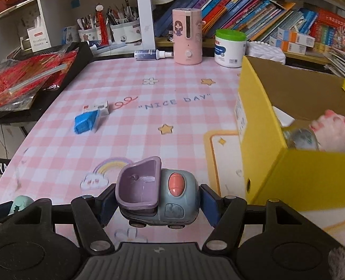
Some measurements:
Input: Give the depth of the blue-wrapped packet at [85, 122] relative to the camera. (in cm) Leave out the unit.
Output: 33.2
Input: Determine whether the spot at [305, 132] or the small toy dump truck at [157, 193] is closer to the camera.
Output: small toy dump truck at [157, 193]
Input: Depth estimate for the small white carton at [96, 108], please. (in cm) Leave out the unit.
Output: 36.9
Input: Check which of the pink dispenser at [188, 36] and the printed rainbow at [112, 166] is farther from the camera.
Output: pink dispenser
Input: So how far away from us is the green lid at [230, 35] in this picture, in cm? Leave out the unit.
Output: 46.9
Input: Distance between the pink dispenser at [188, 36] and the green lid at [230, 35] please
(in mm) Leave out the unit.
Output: 118
